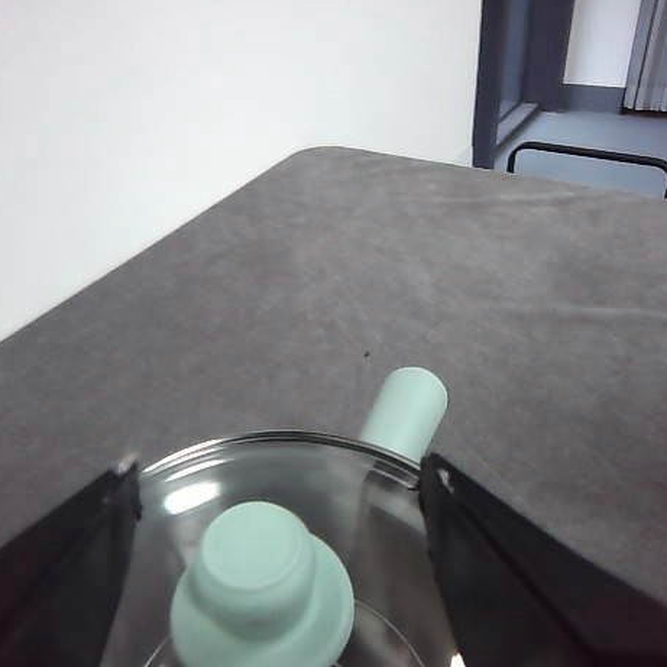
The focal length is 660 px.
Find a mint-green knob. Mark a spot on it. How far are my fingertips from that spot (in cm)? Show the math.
Where the fingertips would meet: at (285, 478), depth ≈ 12.3 cm
Mint-green knob: at (264, 593), depth ≈ 16.1 cm
Ahead = object depth - fingertip depth = 16.1 - 12.3 = 3.8 cm
Right of the fingertips ≈ -0.5 cm
Down from the fingertips ≈ 3.7 cm
Total distance = √(ahead² + right² + down²) = √(3.8² + (-0.5)² + 3.7²) = 5.3 cm
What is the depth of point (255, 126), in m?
0.79
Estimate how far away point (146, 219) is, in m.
0.68
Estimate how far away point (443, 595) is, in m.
0.11
